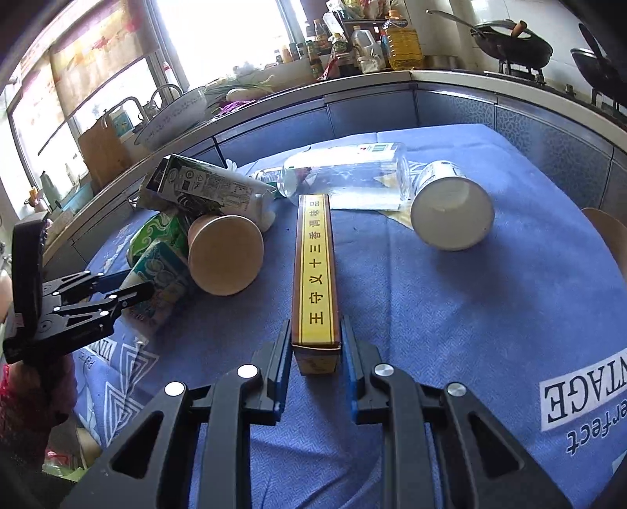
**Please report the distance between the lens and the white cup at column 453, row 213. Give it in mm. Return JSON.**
{"value_mm": 159}

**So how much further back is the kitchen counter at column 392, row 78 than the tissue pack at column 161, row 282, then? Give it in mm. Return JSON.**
{"value_mm": 438}

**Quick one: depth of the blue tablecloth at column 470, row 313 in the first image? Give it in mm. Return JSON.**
{"value_mm": 142}

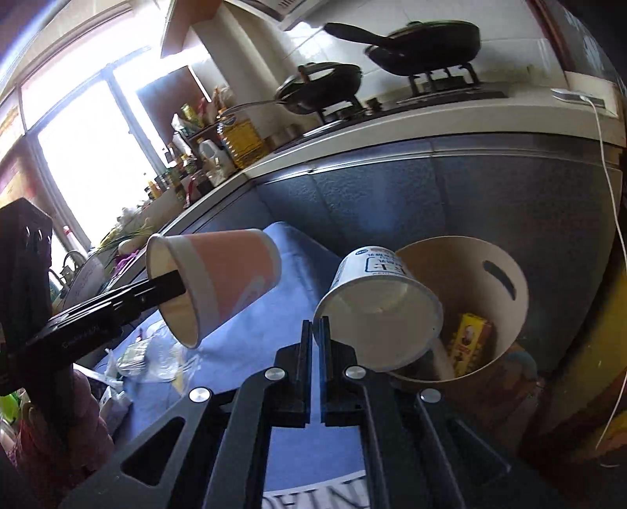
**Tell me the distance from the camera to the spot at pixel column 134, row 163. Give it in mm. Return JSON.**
{"value_mm": 1045}

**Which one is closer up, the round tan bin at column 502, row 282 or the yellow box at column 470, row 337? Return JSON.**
{"value": "round tan bin"}

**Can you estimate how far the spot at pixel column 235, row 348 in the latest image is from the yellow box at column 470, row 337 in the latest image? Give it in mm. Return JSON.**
{"value_mm": 321}

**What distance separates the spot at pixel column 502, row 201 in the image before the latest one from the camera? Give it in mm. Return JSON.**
{"value_mm": 180}

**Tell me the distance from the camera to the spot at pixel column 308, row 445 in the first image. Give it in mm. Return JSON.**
{"value_mm": 118}

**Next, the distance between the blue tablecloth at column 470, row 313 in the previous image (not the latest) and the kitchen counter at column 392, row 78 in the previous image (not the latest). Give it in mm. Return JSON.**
{"value_mm": 889}

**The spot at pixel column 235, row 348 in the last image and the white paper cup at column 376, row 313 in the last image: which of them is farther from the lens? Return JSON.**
{"value": "spot at pixel column 235, row 348 in the last image"}

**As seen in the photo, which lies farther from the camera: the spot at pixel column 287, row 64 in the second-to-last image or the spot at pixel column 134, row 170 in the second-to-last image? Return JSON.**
{"value": "spot at pixel column 287, row 64 in the second-to-last image"}

